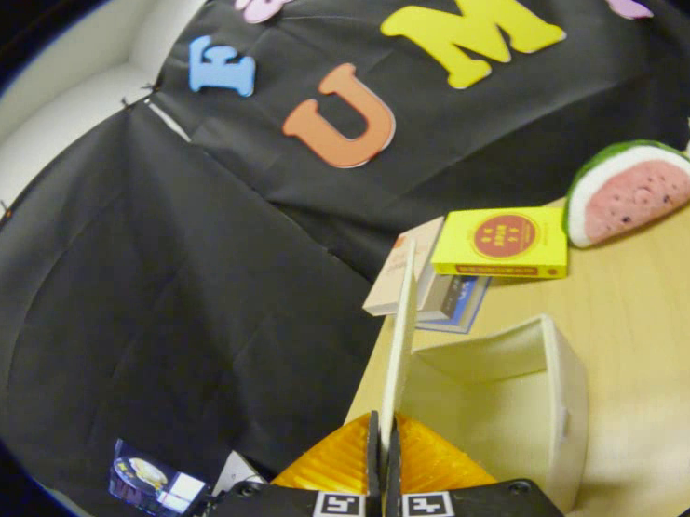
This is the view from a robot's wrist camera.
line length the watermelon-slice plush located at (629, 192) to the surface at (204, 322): 1.163m
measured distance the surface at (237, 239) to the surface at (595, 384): 1.082m
